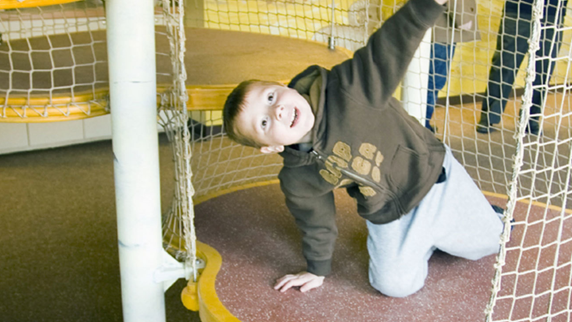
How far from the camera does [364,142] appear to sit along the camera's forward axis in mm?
1096

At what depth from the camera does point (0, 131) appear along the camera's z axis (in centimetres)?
262

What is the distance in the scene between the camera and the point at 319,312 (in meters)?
1.06

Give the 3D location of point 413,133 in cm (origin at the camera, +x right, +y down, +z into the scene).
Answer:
(21, -4, 114)

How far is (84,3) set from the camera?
264 cm

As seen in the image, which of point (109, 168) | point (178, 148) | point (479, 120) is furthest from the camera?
point (479, 120)

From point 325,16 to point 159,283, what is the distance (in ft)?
6.90

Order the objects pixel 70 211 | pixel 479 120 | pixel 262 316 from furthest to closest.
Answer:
pixel 479 120, pixel 70 211, pixel 262 316

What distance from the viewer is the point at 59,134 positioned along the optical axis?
275 centimetres

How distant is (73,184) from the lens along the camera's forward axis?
240 cm

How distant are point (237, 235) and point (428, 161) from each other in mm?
400

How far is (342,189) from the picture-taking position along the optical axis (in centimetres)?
165

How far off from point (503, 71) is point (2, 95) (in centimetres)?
230

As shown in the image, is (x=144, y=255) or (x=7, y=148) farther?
(x=7, y=148)

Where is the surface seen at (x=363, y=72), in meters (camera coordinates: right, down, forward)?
(0.12, -0.13, 1.06)

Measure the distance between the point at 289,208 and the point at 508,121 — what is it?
232 centimetres

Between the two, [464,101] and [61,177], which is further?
[464,101]

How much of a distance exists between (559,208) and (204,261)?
785mm

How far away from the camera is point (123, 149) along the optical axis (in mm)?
1095

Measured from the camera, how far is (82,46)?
164cm

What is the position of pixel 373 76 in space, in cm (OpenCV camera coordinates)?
(13, -12, 104)

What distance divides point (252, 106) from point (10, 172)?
1.72 m
